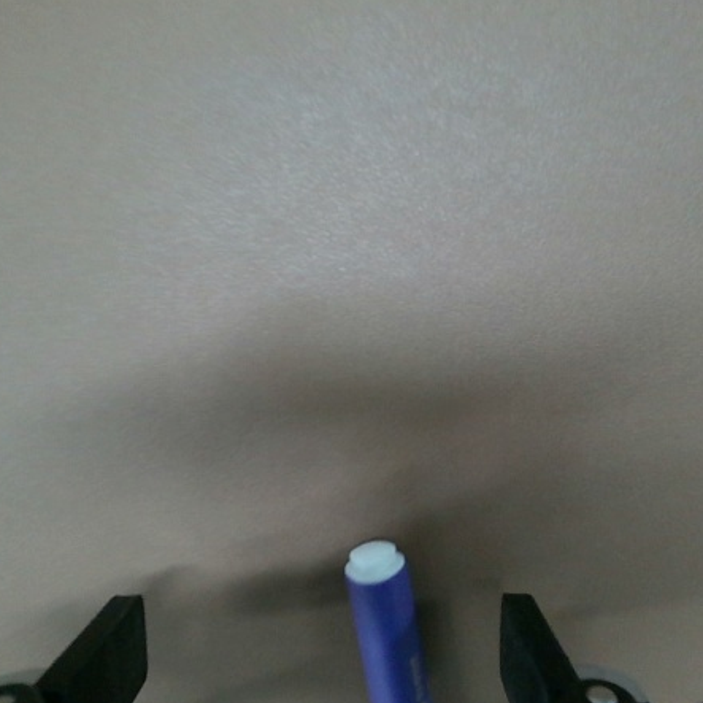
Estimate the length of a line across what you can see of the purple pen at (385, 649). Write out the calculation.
True size ≈ 1.5 cm
Endpoints: (361, 654), (420, 643)
Apparent size = √((420 − 361)² + (654 − 643)²) = 60 px
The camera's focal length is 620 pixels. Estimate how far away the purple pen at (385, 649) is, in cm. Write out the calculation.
Distance from the camera = focal length × true size / apparent size = 620 × 1.5 / 60 = 15.5 cm
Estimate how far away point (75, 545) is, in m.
0.161
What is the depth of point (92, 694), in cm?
12.2
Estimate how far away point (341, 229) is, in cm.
14.9
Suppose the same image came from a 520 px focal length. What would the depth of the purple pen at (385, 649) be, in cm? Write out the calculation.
Distance from the camera = focal length × true size / apparent size = 520 × 1.5 / 60 = 13.0 cm
